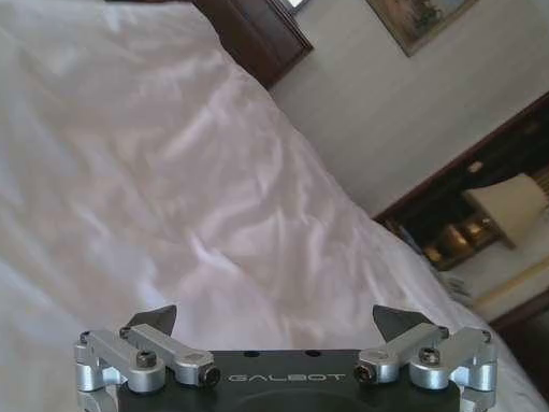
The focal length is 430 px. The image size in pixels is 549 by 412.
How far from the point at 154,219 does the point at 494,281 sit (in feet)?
8.245

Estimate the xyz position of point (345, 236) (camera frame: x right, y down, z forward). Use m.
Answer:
(0.186, 0.080, 1.136)

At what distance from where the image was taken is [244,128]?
93.1 centimetres

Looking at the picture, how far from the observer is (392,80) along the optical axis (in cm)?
344.4

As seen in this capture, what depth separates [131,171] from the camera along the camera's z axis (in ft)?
1.488

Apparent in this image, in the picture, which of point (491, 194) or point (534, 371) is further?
point (491, 194)

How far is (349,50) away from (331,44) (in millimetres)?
149

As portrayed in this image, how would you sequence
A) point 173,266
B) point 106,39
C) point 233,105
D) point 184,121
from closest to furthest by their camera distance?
point 173,266 < point 106,39 < point 184,121 < point 233,105

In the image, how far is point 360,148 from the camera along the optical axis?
3.673 metres

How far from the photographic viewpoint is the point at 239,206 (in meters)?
0.638

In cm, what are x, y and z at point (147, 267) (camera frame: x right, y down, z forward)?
(-11.4, 5.5, 37.2)

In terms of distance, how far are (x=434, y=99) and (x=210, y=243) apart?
11.205 ft

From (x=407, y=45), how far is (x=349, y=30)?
0.464m

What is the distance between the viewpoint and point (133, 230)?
0.387m

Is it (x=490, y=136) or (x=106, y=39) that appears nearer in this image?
(x=106, y=39)

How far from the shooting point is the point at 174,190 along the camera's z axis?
518 millimetres

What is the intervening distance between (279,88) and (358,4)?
83.5 cm

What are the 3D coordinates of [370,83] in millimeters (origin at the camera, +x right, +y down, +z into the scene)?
(758, -978, 3455)

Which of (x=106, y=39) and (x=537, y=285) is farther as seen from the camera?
(x=537, y=285)

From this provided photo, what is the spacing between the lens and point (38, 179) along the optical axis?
0.316m

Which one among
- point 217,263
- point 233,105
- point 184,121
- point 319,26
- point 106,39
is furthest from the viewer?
point 319,26

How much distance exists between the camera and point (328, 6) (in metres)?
3.220

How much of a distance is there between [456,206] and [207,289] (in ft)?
11.905
